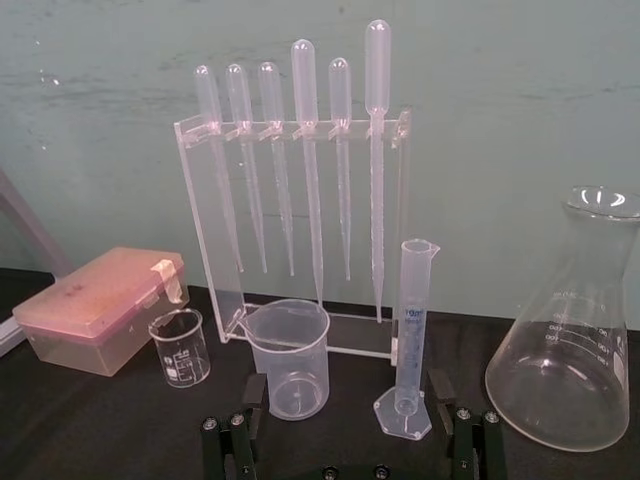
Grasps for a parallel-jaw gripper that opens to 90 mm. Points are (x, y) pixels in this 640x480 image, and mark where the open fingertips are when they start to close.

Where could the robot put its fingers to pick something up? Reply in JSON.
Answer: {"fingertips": [[143, 348], [227, 353]]}

